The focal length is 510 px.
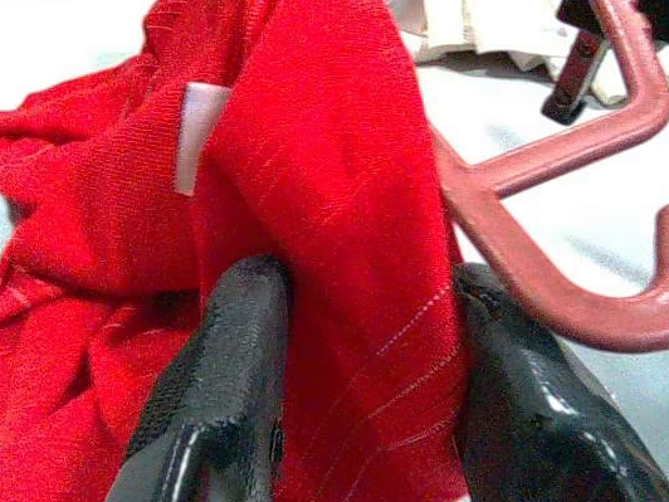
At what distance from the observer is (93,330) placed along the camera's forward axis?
0.561 ft

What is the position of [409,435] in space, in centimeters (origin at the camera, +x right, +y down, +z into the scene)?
(1.2, 3.0, 8.4)

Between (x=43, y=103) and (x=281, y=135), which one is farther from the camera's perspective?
(x=43, y=103)

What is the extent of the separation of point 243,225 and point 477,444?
0.06 metres

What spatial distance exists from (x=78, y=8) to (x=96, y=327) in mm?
359

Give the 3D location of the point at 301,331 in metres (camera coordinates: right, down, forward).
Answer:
(-0.006, 0.015, 0.093)

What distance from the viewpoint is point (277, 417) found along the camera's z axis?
7.5 cm

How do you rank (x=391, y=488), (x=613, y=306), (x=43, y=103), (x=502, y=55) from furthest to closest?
(x=502, y=55) > (x=43, y=103) > (x=391, y=488) > (x=613, y=306)

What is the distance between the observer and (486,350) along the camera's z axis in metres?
0.07

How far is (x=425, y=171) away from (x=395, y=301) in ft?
0.07

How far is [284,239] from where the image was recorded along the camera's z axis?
3.43 inches

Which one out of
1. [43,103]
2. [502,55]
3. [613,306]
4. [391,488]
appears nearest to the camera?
[613,306]

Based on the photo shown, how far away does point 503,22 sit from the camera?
35.9 cm

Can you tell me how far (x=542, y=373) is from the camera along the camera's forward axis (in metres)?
0.06

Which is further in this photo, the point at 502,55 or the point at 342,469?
the point at 502,55

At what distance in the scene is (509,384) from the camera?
6.3 centimetres

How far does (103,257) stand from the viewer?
0.17m

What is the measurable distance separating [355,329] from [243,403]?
0.03 m

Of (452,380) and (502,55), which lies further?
(502,55)

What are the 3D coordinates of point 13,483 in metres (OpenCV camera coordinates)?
(-0.081, 0.058, 0.126)

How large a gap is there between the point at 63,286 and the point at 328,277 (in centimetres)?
13.6

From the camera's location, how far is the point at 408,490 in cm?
9.2

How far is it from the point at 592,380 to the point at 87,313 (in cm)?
16.0
